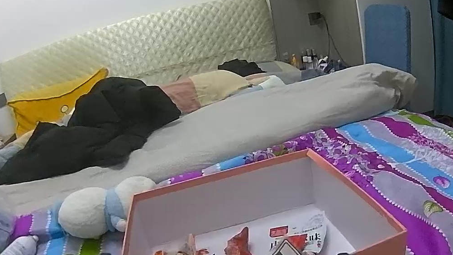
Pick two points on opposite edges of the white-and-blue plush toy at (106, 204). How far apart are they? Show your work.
Physical size ≈ 9.2 cm
Endpoints: (103, 188), (113, 231)
Size in the image = √((113 - 103)² + (231 - 188)²) = 44 px
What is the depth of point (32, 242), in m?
0.667
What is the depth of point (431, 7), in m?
1.900
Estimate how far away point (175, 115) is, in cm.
114.3
